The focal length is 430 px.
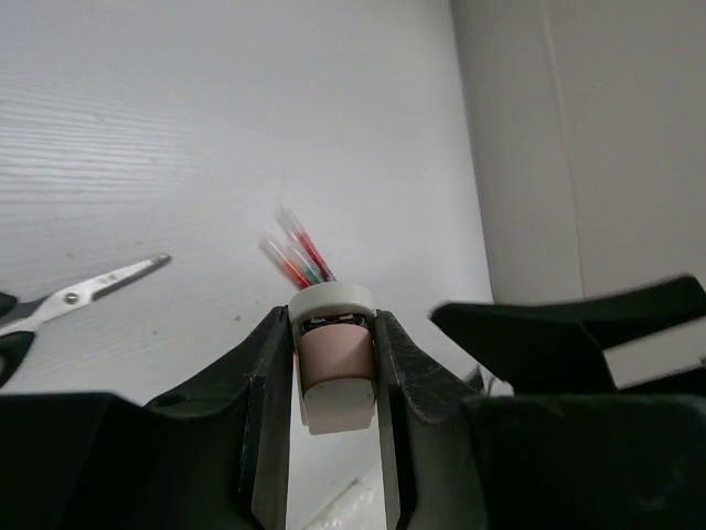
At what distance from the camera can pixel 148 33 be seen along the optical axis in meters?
0.312

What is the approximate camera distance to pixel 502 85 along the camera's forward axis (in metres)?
0.804

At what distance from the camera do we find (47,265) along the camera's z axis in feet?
0.828

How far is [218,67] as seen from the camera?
1.178 feet

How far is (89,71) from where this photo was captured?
0.914ft

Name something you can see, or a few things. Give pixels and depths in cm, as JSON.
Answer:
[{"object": "pink eraser", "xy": [334, 364], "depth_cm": 10.5}]

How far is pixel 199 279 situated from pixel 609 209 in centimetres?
70.3

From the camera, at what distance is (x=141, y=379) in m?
0.290

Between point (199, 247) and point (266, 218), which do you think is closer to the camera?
point (199, 247)

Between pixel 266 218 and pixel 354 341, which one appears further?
pixel 266 218

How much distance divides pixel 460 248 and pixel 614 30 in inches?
16.92

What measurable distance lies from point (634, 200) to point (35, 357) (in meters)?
0.822

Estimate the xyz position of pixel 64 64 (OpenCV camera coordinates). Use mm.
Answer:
(-182, -129, 267)

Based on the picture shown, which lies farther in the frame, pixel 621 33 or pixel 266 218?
pixel 621 33

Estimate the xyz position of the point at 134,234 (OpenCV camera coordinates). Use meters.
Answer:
(-0.152, -0.025, 0.293)

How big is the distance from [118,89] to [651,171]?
29.97 inches

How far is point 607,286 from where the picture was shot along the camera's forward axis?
2.512 ft

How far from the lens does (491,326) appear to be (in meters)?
0.195
